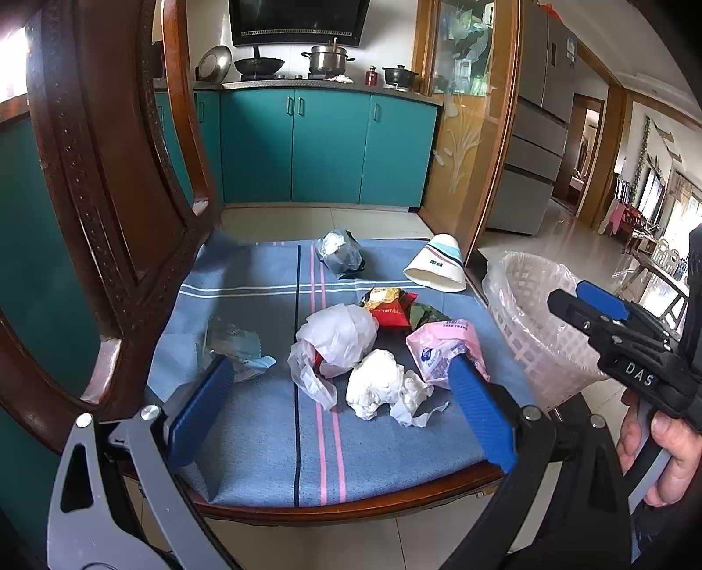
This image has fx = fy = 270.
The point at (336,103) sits one hundred twenty-four centimetres from the camera.
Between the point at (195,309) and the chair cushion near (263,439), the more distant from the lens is the point at (195,309).
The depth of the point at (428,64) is one hundred thirty-three centimetres.
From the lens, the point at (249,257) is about forty-one centimetres away.
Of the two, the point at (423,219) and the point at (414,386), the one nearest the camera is the point at (414,386).
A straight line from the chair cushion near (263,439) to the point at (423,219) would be one hundred sixty-seven centimetres long.
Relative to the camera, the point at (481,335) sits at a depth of thirty-one centimetres.
